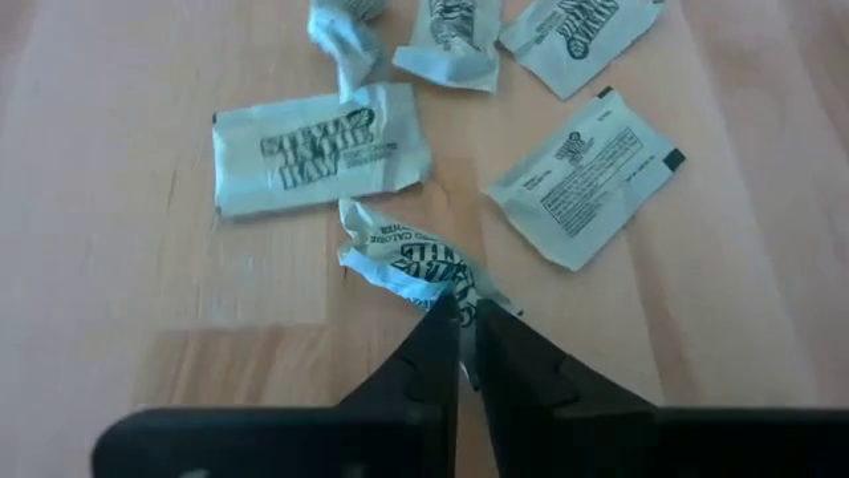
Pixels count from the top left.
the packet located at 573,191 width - 3.4 centimetres.
